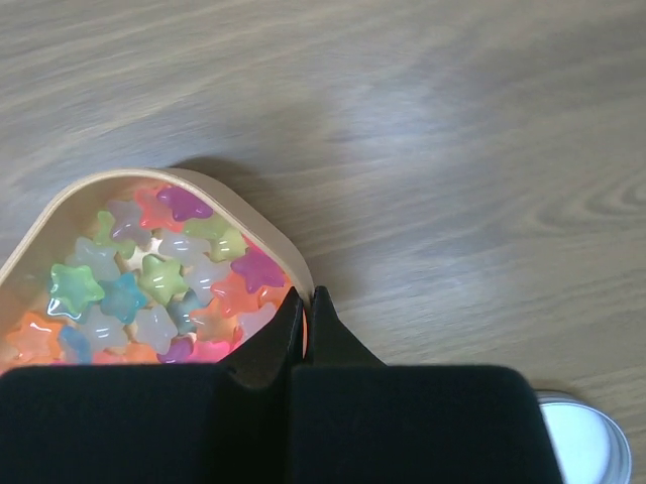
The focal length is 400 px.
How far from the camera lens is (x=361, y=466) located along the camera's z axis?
2.9 centimetres

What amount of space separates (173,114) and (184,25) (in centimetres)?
3.4

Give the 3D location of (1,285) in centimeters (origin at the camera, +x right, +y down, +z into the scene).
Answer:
(-12.1, 1.6, 14.7)

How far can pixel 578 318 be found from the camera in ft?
0.622

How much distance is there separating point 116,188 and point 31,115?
52mm

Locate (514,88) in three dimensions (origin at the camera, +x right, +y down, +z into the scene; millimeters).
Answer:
(79, -66, 165)

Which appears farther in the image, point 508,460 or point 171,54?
point 171,54

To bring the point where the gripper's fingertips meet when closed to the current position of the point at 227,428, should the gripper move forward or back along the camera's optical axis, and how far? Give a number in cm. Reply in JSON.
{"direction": "back", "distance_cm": 10.5}

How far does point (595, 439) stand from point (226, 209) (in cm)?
21.7

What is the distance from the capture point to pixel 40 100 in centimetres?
15.8

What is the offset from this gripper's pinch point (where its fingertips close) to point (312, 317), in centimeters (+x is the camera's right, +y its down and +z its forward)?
(0.2, 0.1, -3.5)

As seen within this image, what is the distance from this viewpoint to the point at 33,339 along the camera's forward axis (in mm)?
165

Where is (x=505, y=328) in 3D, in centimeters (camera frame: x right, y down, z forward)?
(8.6, 4.0, 18.9)

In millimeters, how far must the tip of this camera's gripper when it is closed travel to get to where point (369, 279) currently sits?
41

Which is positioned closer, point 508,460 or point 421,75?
point 508,460

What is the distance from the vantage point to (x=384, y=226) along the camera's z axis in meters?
0.175

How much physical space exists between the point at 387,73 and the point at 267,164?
0.062 metres

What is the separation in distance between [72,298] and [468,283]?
173 millimetres

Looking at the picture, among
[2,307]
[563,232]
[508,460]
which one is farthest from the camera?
[563,232]

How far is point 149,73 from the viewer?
0.157m

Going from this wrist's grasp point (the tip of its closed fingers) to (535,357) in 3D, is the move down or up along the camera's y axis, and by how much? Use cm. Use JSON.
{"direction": "down", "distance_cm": 3.6}

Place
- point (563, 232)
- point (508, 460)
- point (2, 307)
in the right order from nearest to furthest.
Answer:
point (508, 460) → point (2, 307) → point (563, 232)

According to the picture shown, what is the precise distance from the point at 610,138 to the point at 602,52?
0.036 m

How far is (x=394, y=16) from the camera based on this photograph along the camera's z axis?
6.17 inches

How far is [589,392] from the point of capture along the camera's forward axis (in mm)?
199

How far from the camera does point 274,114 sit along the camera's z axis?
163mm
